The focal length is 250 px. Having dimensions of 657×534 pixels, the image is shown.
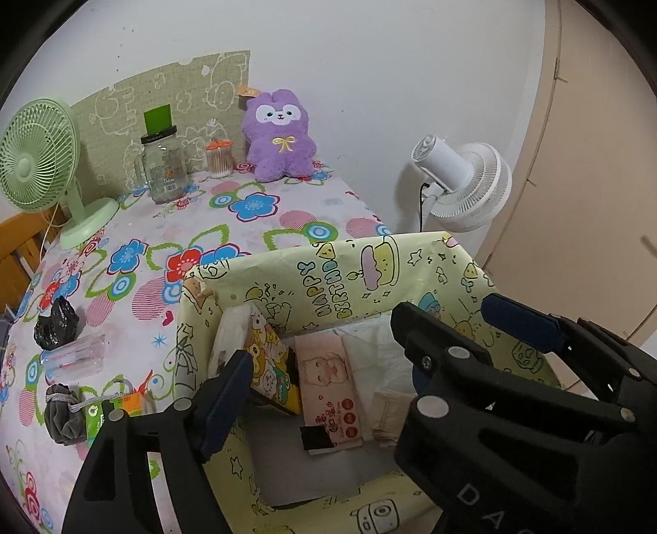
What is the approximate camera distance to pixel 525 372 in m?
0.120

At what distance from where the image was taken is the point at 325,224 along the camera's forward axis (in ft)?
1.159

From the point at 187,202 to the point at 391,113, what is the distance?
0.562 metres

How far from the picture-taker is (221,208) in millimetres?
374

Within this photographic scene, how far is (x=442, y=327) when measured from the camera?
0.275 ft

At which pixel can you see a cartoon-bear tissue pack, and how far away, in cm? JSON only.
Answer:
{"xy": [269, 362], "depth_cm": 14.7}

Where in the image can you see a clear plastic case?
(76, 357)

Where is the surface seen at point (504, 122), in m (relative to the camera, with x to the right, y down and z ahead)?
(0.662, -0.631, 0.639)

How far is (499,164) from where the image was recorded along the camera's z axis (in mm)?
478

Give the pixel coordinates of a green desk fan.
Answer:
(37, 160)

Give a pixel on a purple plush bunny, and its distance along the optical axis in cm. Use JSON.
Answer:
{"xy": [281, 138], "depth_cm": 41.1}

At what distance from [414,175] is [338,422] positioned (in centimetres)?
78.8

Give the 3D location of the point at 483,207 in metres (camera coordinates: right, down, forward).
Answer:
(0.372, -0.195, 0.514)

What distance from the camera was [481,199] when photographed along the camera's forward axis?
51.2 cm

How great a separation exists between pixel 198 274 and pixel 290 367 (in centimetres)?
9.1

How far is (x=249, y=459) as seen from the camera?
0.407 ft

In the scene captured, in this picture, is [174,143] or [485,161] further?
[485,161]

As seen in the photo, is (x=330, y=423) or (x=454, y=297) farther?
(x=454, y=297)

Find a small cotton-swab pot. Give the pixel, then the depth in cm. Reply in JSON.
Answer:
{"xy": [220, 158], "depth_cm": 43.3}

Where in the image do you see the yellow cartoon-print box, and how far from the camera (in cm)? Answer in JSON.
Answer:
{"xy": [361, 263], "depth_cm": 17.4}

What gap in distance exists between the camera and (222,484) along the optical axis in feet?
0.249

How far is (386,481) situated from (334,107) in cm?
68.0

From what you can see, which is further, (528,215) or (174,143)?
(528,215)
